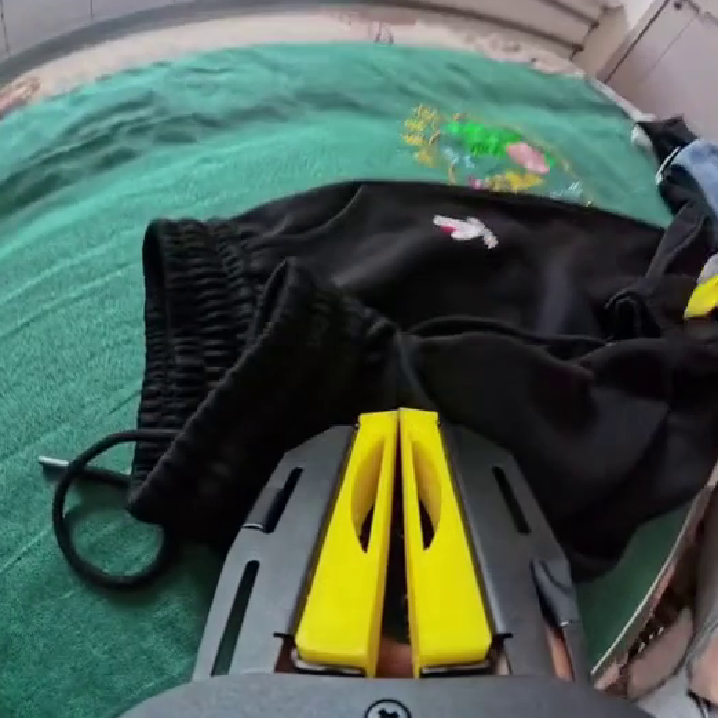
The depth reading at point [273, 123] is 455 mm.
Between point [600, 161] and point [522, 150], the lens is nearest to point [522, 150].
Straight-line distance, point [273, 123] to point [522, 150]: 396 mm.
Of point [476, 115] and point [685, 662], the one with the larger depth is point [476, 115].
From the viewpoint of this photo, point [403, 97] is 551 mm away.
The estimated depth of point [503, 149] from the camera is 555 mm.
